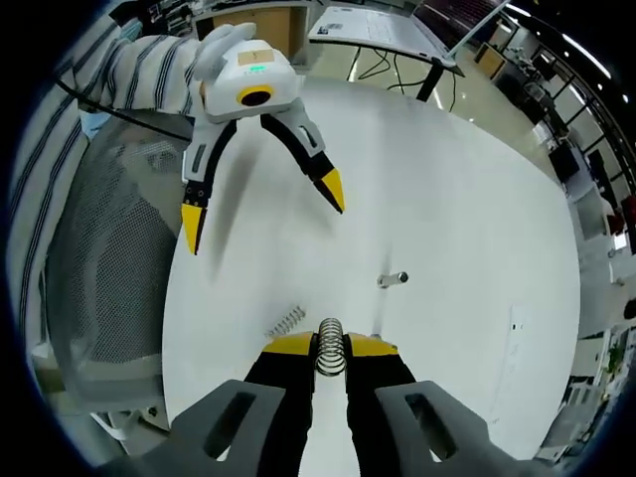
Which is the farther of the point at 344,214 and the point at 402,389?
the point at 344,214

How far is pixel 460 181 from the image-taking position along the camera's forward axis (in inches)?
12.63

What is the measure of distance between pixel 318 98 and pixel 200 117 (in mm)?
276

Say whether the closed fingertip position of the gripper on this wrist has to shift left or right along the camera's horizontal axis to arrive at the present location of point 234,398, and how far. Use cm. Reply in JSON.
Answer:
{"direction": "left", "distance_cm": 3.2}

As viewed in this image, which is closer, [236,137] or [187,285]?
[187,285]

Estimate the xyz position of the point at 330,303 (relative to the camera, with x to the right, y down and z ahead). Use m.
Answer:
(0.005, 0.073, 0.245)

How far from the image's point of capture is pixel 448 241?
28.4 cm

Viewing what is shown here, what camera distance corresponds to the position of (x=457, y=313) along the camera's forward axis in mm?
255

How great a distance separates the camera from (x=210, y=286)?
0.766 feet

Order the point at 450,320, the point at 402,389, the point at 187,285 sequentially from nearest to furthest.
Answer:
the point at 402,389 < the point at 187,285 < the point at 450,320

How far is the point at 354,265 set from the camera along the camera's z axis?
260 mm

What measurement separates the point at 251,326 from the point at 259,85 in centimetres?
24.2

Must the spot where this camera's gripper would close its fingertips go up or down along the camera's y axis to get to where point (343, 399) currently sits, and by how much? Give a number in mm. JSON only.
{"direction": "down", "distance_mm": 137}

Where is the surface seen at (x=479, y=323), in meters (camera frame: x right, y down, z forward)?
(0.245, 0.130, 0.254)

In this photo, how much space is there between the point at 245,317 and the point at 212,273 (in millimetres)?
71

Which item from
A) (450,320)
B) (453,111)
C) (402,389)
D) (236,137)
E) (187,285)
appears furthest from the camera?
(453,111)

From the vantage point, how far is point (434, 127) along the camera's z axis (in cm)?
35.6

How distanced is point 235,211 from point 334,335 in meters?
0.217

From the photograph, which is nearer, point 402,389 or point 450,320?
point 402,389

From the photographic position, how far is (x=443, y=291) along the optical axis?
26.2 centimetres

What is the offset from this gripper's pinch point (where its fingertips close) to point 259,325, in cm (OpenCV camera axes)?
(-8.3, 3.7, 10.3)

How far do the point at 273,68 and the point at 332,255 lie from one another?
0.694 ft

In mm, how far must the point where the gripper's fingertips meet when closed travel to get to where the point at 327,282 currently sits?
126

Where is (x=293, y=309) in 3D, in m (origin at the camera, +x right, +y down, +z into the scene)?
(-0.039, 0.079, 0.238)

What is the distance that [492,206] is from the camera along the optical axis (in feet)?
1.044

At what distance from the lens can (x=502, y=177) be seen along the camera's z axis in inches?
13.75

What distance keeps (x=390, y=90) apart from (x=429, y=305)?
17.77 inches
